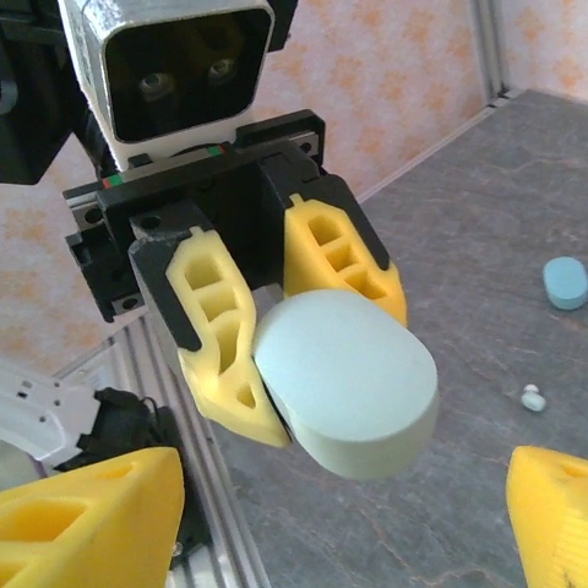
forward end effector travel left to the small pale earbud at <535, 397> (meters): 0.29
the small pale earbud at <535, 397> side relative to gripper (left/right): right
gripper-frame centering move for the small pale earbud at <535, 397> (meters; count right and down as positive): [0.18, 0.22]
